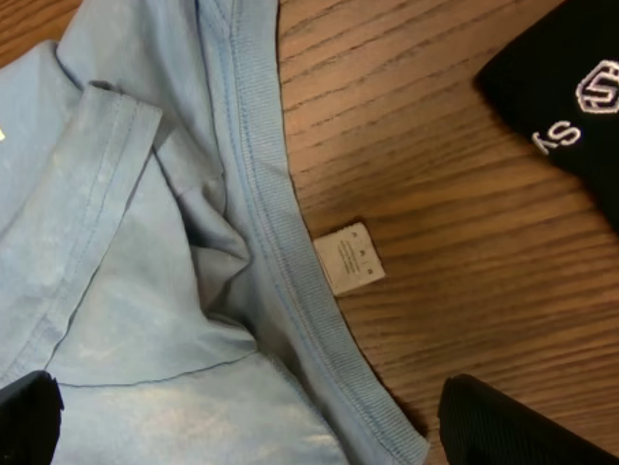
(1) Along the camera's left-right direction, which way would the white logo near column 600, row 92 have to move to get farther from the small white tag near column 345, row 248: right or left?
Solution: Right
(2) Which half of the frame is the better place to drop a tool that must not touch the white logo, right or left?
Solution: Left
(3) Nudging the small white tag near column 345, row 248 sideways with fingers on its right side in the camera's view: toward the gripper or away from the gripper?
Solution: Toward the gripper
